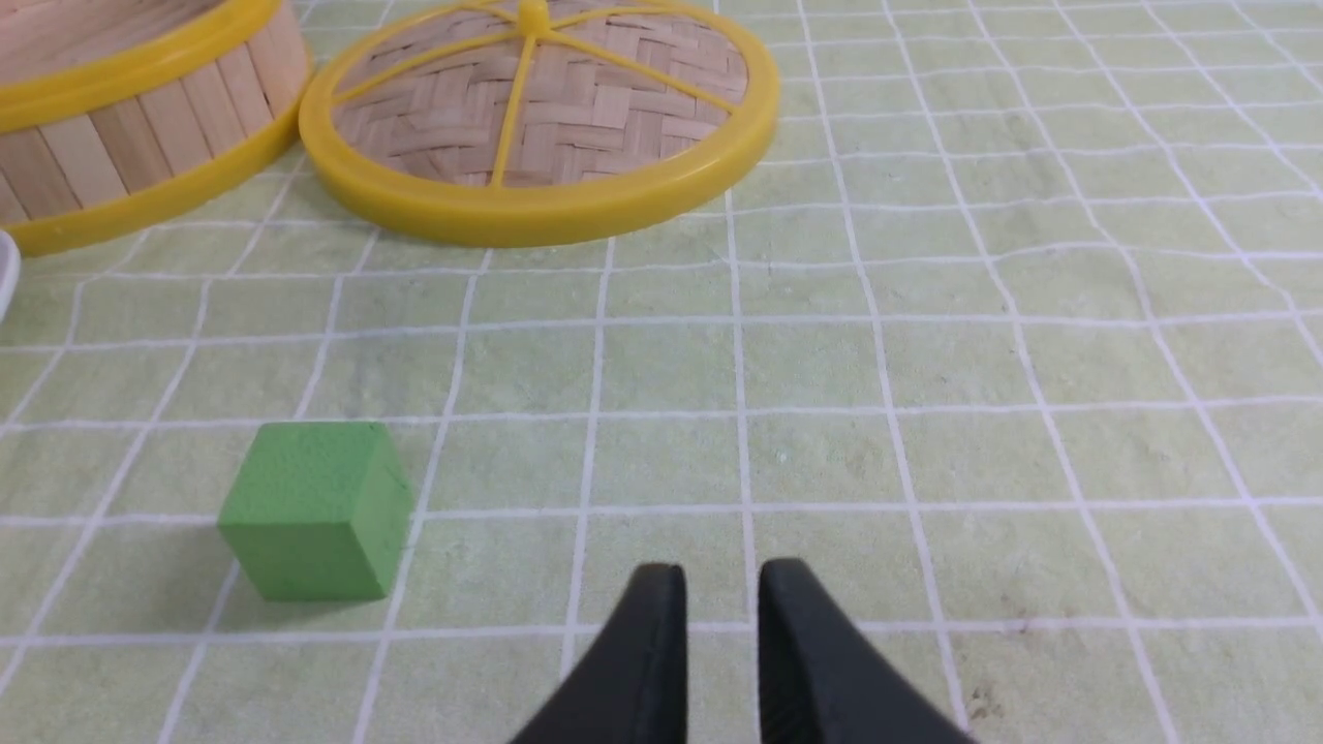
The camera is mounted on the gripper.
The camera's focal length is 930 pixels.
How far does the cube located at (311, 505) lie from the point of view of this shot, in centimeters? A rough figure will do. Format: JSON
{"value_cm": 24}
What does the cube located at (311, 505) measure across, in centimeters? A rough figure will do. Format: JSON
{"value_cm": 5}
